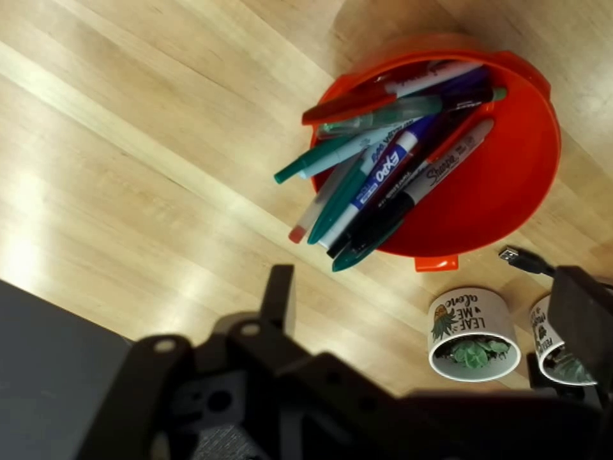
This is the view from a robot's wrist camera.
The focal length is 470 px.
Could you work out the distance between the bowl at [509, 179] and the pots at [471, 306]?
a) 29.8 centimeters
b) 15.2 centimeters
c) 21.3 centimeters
b)
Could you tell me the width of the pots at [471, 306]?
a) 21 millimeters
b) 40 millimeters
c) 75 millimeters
c)
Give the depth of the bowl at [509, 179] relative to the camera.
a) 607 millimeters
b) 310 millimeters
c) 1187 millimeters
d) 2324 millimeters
b)
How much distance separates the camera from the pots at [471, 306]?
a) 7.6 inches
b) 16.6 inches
b)
